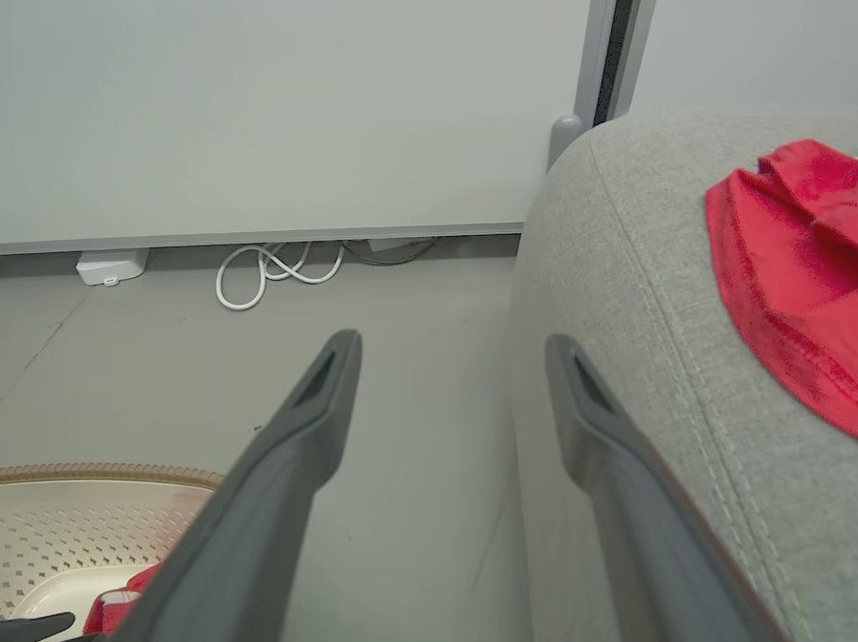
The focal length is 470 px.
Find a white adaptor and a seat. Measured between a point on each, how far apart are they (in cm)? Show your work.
White adaptor: pixel (110, 266), depth ≈ 72.8 cm
Seat: pixel (614, 268), depth ≈ 23.7 cm
Offset across the image ≈ 63.3 cm
Depth offset = 72.8 - 23.7 = 49.1 cm
Straight-line distance = sqrt(offset across the image^2 + depth offset^2) = sqrt(63.3^2 + 49.1^2) = 80.1 cm
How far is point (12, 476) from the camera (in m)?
0.335
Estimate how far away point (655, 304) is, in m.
0.204
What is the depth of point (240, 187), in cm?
64.8
